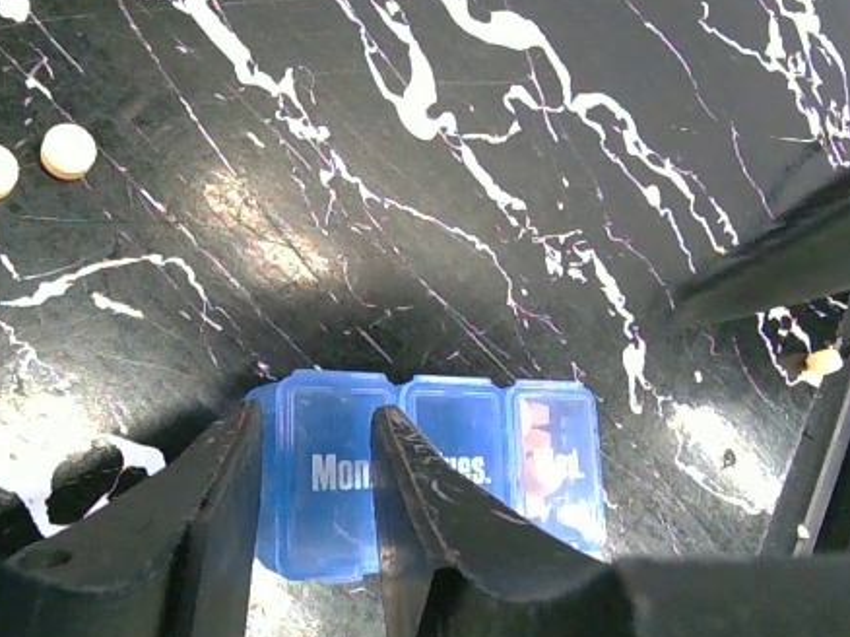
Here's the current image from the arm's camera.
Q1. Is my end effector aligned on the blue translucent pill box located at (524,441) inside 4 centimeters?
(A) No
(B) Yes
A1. A

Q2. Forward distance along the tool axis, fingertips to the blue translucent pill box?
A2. 0.9 centimeters.

